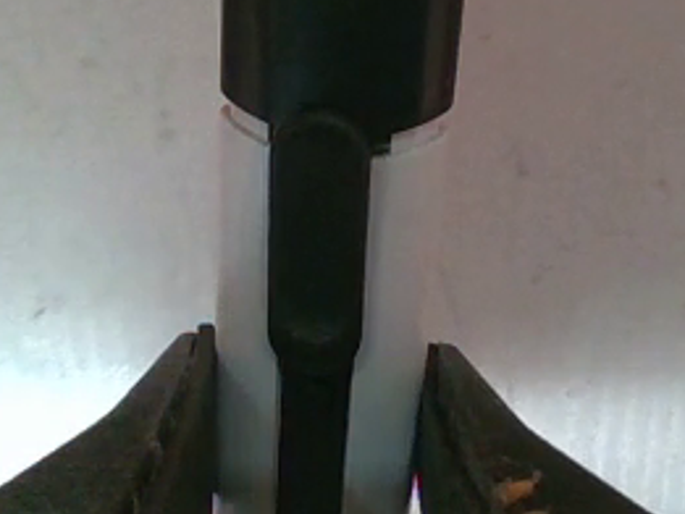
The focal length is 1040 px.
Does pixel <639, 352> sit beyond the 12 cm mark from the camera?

Yes.

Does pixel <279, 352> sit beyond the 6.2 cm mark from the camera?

Yes.

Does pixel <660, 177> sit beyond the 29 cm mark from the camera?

No.

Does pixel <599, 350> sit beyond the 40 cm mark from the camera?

No.

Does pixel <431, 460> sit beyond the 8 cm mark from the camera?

Yes.

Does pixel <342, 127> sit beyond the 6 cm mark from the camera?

Yes.

